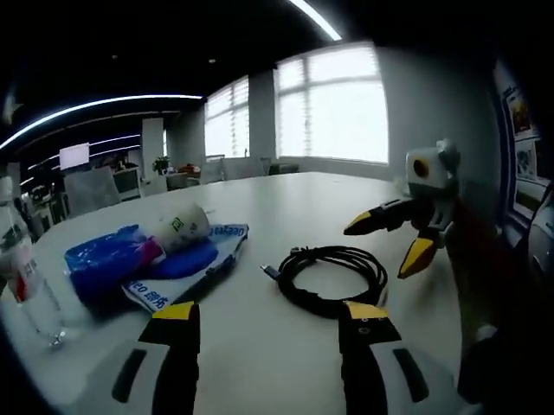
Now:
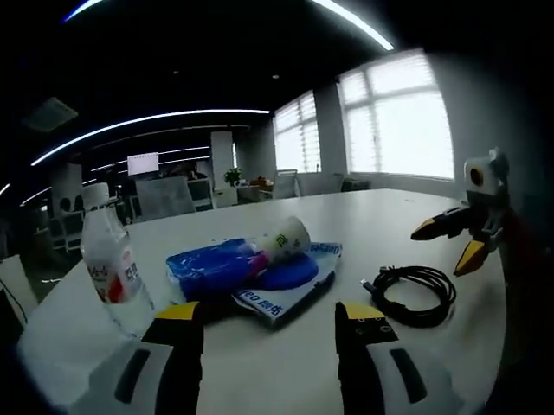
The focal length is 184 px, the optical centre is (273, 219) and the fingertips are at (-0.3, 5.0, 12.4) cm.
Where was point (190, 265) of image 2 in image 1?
[87, 257]
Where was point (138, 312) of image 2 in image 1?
[46, 309]
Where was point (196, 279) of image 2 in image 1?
[83, 270]
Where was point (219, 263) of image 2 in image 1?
[110, 252]
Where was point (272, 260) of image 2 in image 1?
[169, 247]
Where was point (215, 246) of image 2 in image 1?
[111, 235]
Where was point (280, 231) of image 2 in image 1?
[177, 214]
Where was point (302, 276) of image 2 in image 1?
[198, 262]
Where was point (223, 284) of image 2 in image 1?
[111, 275]
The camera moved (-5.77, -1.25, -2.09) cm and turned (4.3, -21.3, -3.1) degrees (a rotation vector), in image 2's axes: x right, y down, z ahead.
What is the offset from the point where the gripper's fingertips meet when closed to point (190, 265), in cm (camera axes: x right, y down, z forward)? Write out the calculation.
Match in image 1: (87, 257)
Lens distortion: too large to triangulate
Depth ~ 20.7 cm
Right of the camera ~ -10.2 cm
Down from the camera ~ 5.7 cm
From the fingertips = (right, down, depth) - fingertips = (-10.2, 5.7, 20.7) - (-0.3, 5.0, 12.4) = (-9.9, 0.7, 8.3) cm
If I closed now, would that point be between the fingertips? no
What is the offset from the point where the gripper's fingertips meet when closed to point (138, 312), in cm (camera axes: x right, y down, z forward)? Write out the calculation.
Match in image 1: (46, 309)
Lens distortion: too large to triangulate
Depth ~ 13.3 cm
Right of the camera ~ -13.9 cm
Down from the camera ~ 9.6 cm
From the fingertips = (right, down, depth) - fingertips = (-13.9, 9.6, 13.3) - (-0.3, 5.0, 12.4) = (-13.6, 4.6, 0.9) cm
If I closed now, would that point be between the fingertips? no
